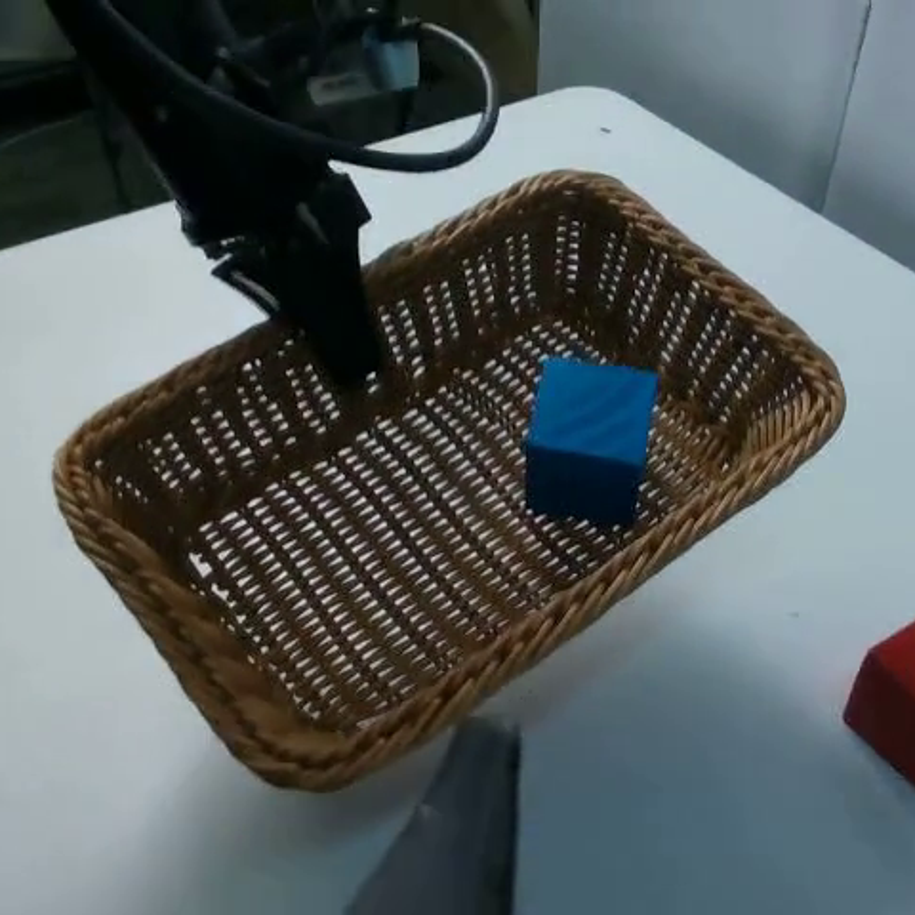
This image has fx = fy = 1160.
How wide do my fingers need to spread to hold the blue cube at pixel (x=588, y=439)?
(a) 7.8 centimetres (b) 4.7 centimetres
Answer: (b)
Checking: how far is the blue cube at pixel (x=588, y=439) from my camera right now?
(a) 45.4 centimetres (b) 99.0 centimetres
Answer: (a)
